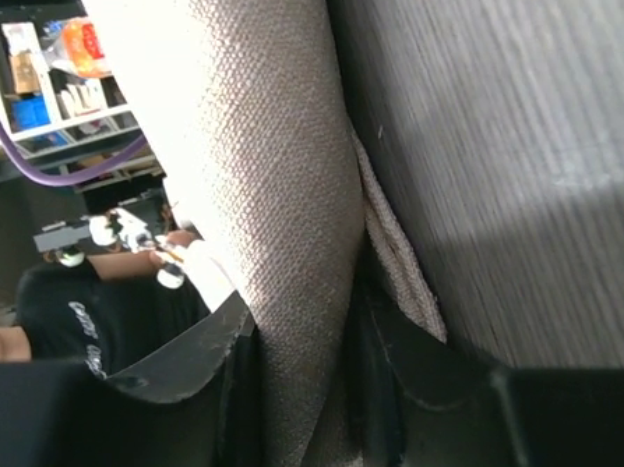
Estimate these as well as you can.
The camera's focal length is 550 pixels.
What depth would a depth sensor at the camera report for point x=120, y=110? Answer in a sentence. From where the picture was taken, point x=120, y=110 is about 337.0 cm away.
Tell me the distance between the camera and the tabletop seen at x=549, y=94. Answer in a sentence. From the viewpoint of this photo, the tabletop seen at x=549, y=94 is 5.3 cm away.
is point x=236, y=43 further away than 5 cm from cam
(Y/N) Y
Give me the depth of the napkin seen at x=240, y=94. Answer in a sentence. From the lens, the napkin seen at x=240, y=94 is about 9.3 cm away.
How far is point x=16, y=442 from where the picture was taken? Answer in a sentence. Measured from the camera, point x=16, y=442 is 3.3 cm away.
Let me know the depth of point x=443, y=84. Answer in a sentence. Point x=443, y=84 appears at a camera distance of 7.4 cm.
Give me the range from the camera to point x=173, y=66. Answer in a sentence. The scene depth at point x=173, y=66 is 9.1 cm.
